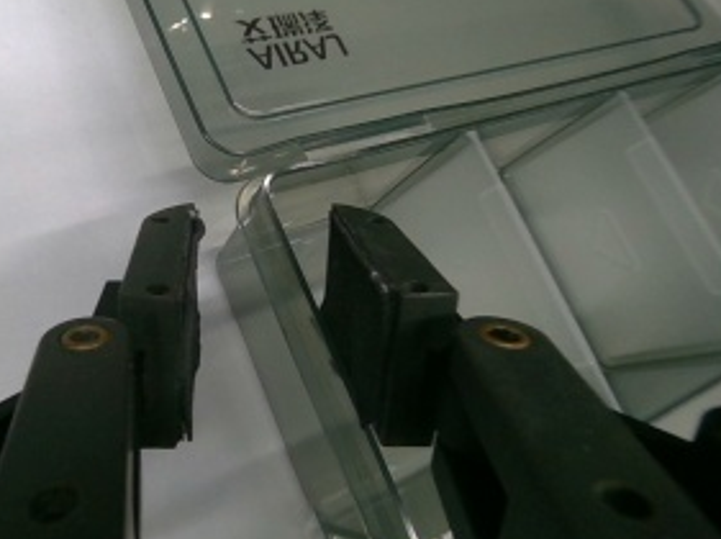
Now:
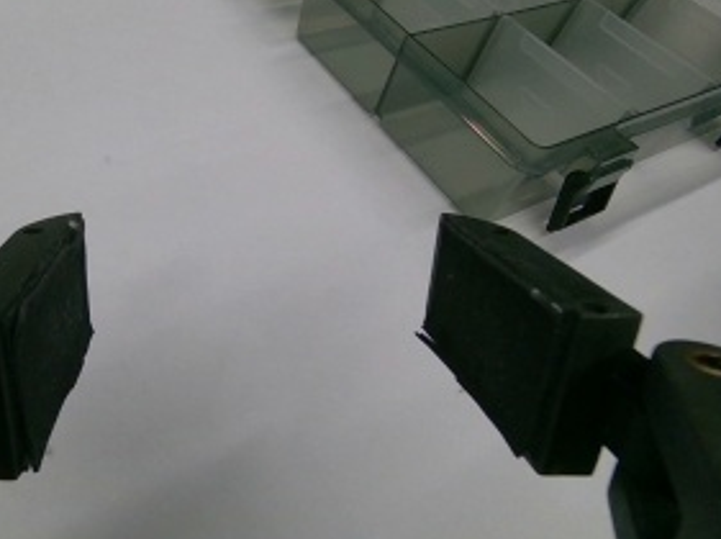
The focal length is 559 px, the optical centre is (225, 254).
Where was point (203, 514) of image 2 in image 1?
out of view
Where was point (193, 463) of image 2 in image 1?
out of view
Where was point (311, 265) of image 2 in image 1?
out of view
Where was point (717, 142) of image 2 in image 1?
out of view
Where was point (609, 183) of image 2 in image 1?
out of view
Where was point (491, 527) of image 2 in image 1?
out of view
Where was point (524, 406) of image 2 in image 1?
on the gripper
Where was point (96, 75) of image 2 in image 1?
out of view
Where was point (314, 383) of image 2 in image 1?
out of view
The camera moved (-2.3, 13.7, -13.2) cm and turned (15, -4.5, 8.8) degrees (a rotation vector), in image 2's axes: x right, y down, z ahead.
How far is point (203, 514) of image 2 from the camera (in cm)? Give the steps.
Match in image 1: out of view, so can't triangulate
Depth ≈ 13.7 cm
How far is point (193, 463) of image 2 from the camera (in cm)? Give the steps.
Match in image 1: out of view, so can't triangulate
Depth ≈ 14.4 cm
